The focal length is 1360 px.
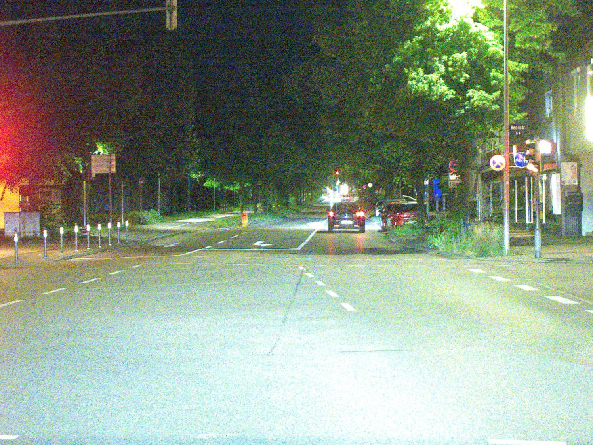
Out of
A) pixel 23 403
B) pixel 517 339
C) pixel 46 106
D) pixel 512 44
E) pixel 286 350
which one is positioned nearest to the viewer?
pixel 23 403

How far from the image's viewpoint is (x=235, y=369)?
1203cm

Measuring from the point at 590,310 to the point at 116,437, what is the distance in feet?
39.3

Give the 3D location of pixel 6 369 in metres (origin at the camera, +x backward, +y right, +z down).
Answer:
(-12.02, -2.57, 1.29)

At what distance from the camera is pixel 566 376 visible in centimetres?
1195

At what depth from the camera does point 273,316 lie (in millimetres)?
17841

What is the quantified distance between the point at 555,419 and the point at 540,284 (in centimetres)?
1618

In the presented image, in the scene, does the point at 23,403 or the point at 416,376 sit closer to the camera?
the point at 23,403

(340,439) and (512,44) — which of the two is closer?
(340,439)

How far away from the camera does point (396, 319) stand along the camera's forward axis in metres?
17.6

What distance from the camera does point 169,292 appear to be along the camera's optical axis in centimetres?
2231

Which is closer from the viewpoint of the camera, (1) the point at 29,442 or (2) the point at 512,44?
(1) the point at 29,442

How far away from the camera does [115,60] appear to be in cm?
5816

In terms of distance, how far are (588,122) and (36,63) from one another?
23.9 metres

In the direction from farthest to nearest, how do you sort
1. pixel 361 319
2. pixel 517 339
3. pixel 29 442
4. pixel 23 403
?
pixel 361 319 → pixel 517 339 → pixel 23 403 → pixel 29 442

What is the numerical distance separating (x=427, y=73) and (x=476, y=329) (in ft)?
75.1

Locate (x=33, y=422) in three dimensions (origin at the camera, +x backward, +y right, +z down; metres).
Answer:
(-9.24, -1.78, 1.35)

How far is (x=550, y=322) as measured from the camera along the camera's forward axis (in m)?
17.2

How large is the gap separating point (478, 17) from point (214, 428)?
30.5 metres

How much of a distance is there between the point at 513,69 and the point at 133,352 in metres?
27.5

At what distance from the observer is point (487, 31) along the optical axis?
38.4 metres

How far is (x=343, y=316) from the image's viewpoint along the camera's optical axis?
17.9 metres

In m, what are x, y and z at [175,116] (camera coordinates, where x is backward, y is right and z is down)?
(-69.74, -6.23, -5.39)
